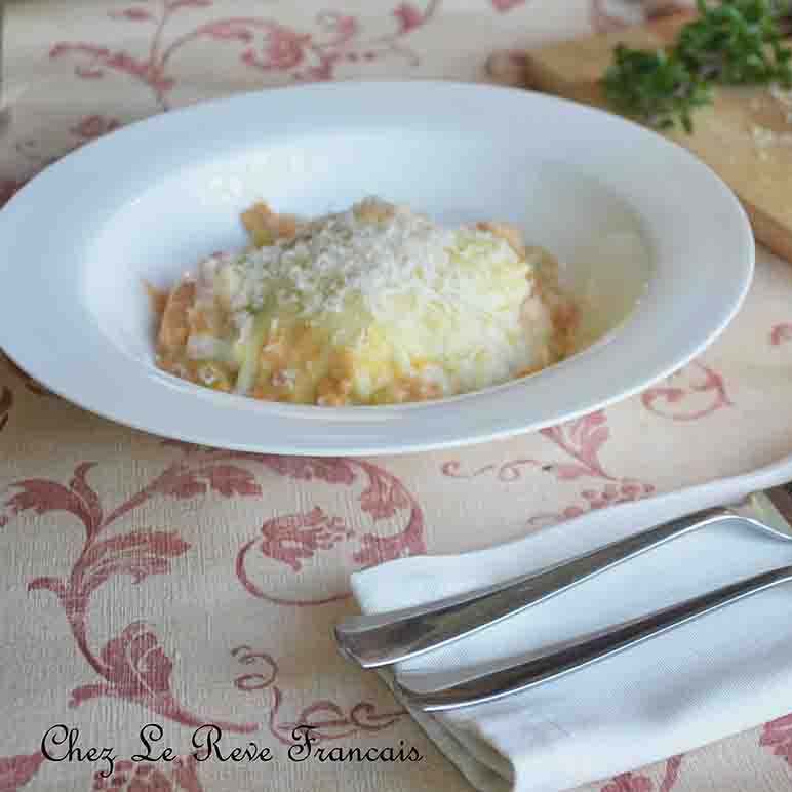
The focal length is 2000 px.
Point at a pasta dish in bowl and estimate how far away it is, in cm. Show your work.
Pixel: (365, 308)
Opposite edges: (159, 319), (568, 301)
Apparent size = √((568 − 159)² + (319 − 301)²) = 409 px
Actual size ≈ 13.4 cm
Depth = focal length × actual size ÷ apparent size = 2000 × 13.4 ÷ 409 = 65.5 cm
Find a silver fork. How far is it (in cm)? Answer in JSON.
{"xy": [757, 509], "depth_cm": 58.0}
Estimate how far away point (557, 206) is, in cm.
74.6
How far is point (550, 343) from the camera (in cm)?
68.7
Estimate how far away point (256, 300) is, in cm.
65.8
